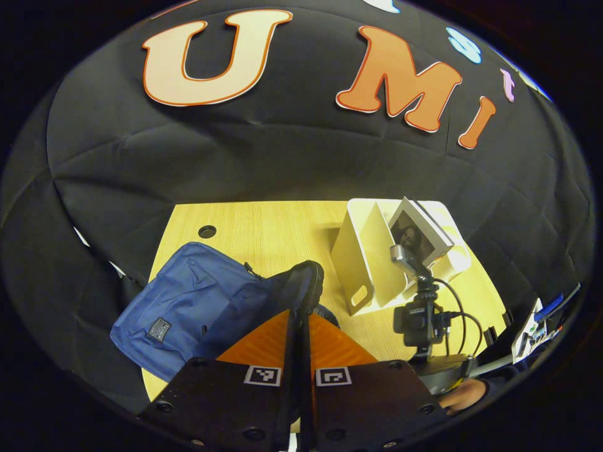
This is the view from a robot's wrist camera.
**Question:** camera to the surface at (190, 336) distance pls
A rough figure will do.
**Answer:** 0.25 m.

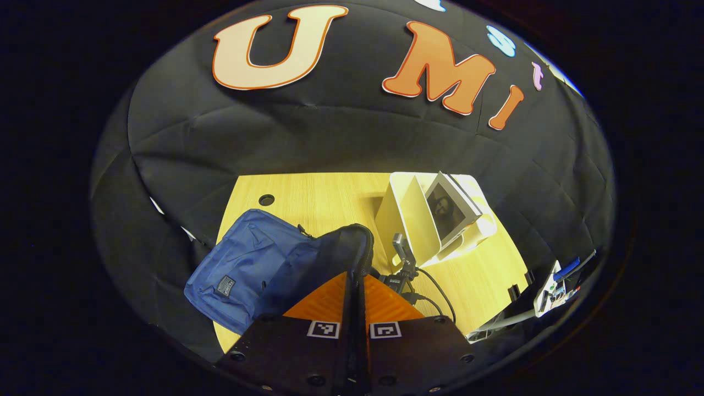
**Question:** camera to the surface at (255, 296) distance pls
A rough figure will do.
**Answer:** 0.25 m.

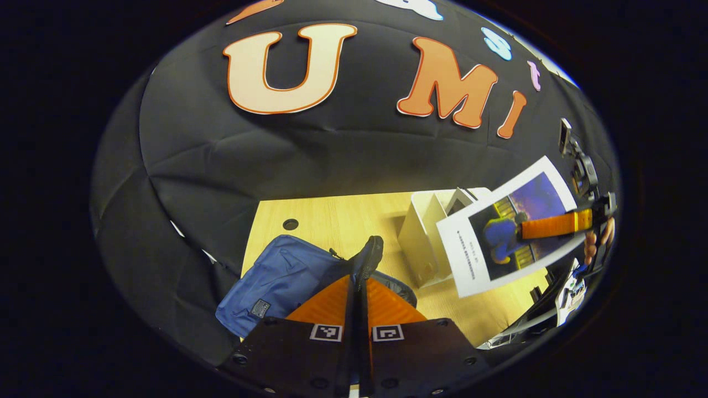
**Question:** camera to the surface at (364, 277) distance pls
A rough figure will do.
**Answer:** 0.13 m.

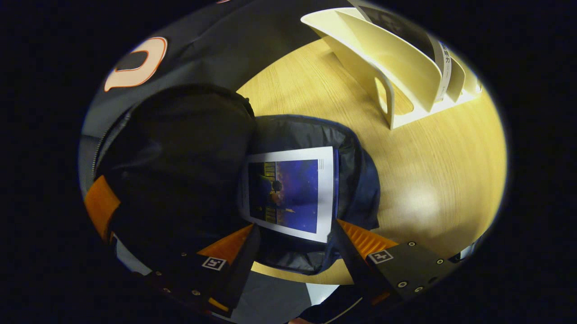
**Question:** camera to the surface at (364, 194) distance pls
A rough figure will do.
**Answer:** 0.19 m.

